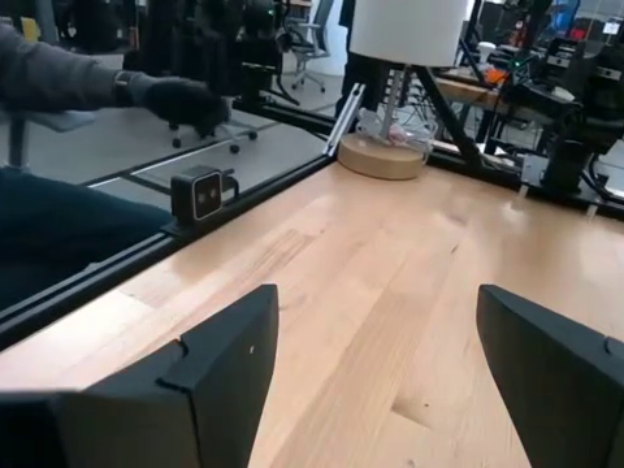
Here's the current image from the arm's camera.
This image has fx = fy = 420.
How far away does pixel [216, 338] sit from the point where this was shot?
around 75 millimetres
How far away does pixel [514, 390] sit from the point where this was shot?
around 86 millimetres
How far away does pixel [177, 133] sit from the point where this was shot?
around 3329 millimetres
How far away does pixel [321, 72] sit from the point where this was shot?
around 5262 millimetres
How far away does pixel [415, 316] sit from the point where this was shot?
around 360 millimetres
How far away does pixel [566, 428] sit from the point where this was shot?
around 69 millimetres
